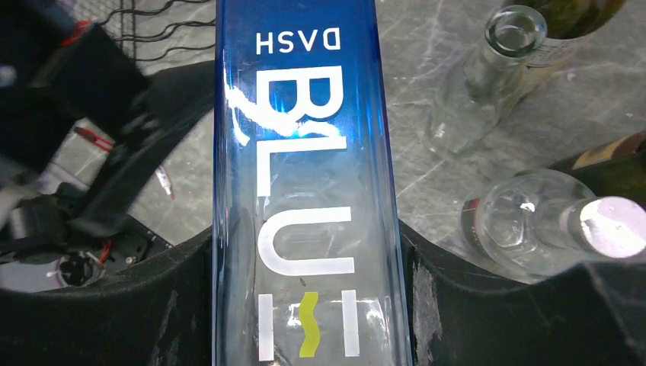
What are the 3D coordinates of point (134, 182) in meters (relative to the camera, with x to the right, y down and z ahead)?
(-0.103, 0.001, 0.174)

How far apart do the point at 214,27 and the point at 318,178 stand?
50.4 cm

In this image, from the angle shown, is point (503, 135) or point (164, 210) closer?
point (503, 135)

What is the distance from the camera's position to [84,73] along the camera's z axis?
0.163 metres

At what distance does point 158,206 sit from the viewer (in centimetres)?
50.4

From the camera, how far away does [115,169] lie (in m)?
0.166

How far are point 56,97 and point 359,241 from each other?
0.158m

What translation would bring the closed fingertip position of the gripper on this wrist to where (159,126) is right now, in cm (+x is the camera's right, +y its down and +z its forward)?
(-8.3, -4.8, 2.3)

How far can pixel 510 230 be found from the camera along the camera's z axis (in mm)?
270

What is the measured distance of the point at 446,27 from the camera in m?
0.436

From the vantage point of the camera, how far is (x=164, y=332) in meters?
0.076

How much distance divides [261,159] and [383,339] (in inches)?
2.59

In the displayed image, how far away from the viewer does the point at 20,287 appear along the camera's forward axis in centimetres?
53.2

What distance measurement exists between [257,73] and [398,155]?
1.115ft

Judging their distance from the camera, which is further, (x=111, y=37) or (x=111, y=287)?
(x=111, y=37)

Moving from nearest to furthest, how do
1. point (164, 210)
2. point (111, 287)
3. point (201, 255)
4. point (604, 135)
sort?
point (111, 287)
point (201, 255)
point (604, 135)
point (164, 210)

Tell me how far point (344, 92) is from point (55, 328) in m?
0.094

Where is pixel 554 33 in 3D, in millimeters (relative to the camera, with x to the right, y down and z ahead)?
(166, -108, 241)

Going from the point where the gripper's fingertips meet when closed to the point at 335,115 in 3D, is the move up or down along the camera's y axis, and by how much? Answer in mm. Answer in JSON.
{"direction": "up", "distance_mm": 41}

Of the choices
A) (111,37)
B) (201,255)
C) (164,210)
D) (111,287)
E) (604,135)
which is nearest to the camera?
(111,287)

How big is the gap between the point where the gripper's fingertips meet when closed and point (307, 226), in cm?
4.7

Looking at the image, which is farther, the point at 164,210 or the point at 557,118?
the point at 164,210

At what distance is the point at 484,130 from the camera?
0.260m

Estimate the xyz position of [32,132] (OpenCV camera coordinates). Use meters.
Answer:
(-0.140, -0.023, 0.154)

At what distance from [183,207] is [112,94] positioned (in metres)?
0.346

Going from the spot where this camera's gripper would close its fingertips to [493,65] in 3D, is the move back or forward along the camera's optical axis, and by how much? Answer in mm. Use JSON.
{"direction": "forward", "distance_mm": 37}

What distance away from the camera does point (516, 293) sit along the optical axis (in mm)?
43
